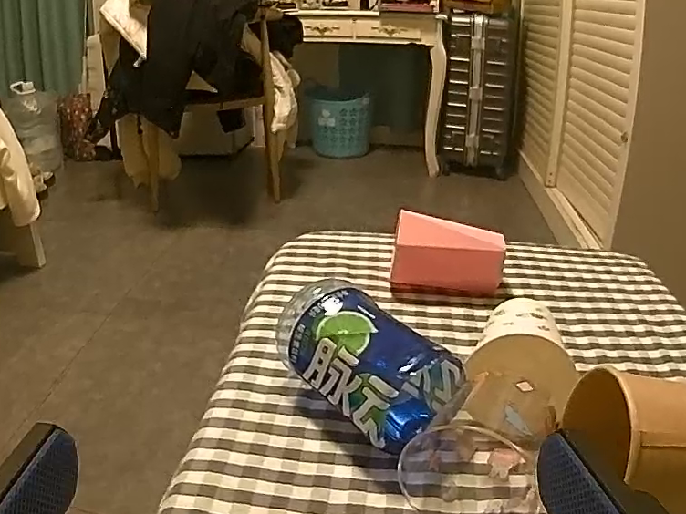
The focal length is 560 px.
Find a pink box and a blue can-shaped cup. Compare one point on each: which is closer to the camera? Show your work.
Pink box: at (447, 267), depth ~ 45.3 cm
Blue can-shaped cup: at (369, 363), depth ~ 29.0 cm
Depths: 29.0 < 45.3
Closer: blue can-shaped cup
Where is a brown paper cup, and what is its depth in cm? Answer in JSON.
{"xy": [661, 440], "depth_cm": 20.2}
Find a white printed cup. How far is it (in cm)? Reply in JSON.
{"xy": [520, 349], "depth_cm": 29.3}
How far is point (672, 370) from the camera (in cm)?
35.3
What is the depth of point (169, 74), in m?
1.510
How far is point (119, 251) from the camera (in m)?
1.707
